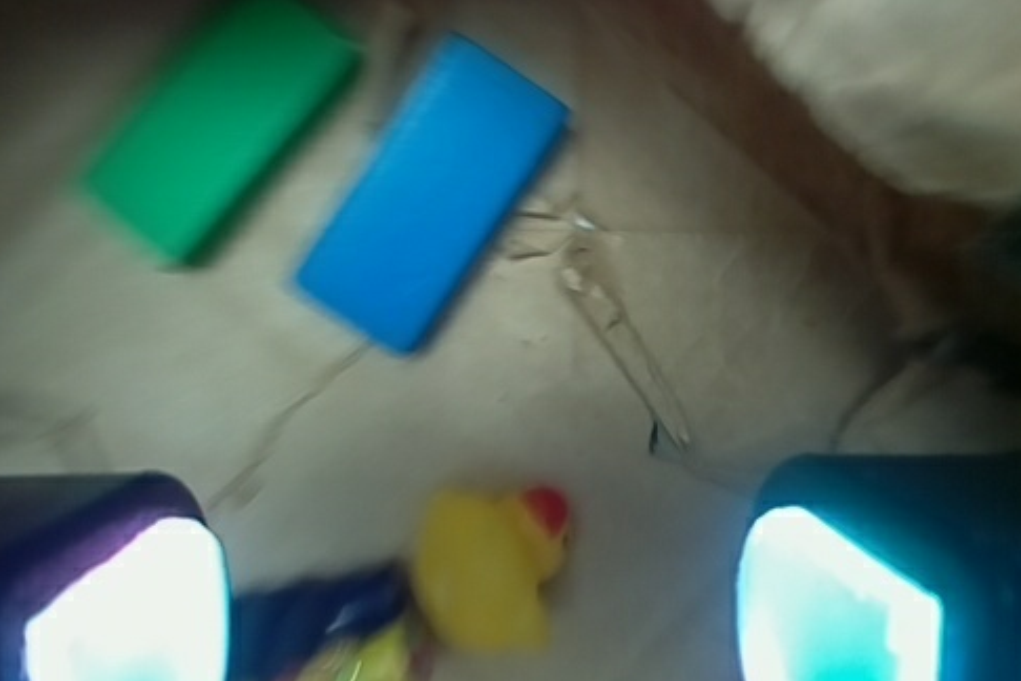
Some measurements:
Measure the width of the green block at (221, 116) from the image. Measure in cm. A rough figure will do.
I'd estimate 3 cm.
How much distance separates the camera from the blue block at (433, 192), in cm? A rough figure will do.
Approximately 14 cm.
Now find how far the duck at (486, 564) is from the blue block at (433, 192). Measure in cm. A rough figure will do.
Roughly 7 cm.
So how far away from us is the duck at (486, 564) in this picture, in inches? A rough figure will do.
Approximately 5 in.
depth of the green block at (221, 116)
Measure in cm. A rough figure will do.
About 14 cm.
